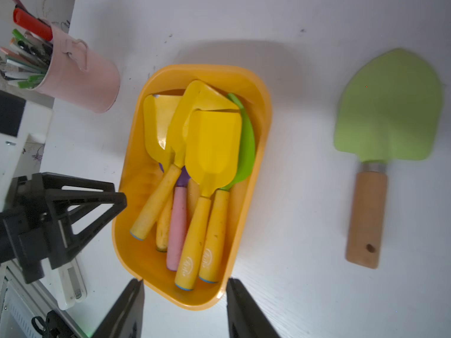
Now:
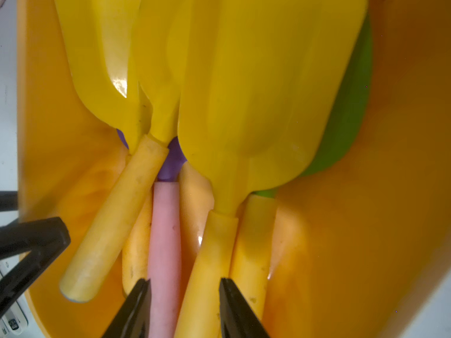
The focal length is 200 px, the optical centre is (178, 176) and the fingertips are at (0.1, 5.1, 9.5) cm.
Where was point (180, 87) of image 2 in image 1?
[186, 145]
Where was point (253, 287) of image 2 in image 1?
[216, 230]
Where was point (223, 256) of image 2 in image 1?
[204, 217]
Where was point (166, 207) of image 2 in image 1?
[179, 198]
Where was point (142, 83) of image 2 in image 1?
[172, 144]
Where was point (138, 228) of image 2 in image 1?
[166, 209]
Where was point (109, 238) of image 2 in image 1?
[154, 207]
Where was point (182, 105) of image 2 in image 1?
[186, 153]
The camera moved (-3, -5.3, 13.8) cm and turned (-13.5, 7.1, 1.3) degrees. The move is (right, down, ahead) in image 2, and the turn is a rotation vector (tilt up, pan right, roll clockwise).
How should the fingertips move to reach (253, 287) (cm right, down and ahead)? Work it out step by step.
Match in image 1: (216, 230)
Lens distortion: small
Without the rotation = (216, 230) rotated by (13.5, -7.1, -1.3) degrees = (190, 181)
Parallax in y = 181 - 287 = -106 px
Pixels from centre = 181 - 176 = 5 px
Depth = (focal length * move down - pixels from centre * move ahead) / parallax = (200 * (-5.3) - 5 * 13.8) / (-106) = (-1060 - 69) / (-106) = -1129 / (-106) = 10.7 cm
Right of the camera: about 4.0 cm
Down from the camera: about 5.6 cm
From the fingertips = (right, down, depth) - fingertips = (4.0, 5.6, 10.7) - (0.1, 5.1, 9.5) = (3.9, 0.5, 1.2) cm
Between the fingers? maybe
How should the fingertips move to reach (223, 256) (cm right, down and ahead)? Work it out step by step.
Match in image 1: (204, 217)
Lens distortion: small
Without the rotation = (204, 217) rotated by (13.5, -7.1, -1.3) degrees = (179, 169)
Parallax in y = 169 - 256 = -87 px
Pixels from centre = 169 - 176 = -7 px
Depth = (focal length * move down - pixels from centre * move ahead) / parallax = (200 * (-5.3) - (-7) * 13.8) / (-87) = (-1060 - (-96.6)) / (-87) = -963.4 / (-87) = 11.1 cm
Right of the camera: about 2.5 cm
Down from the camera: about 4.1 cm
From the fingertips = (right, down, depth) - fingertips = (2.5, 4.1, 11.1) - (0.1, 5.1, 9.5) = (2.4, -1.0, 1.6) cm
Between the fingers? no
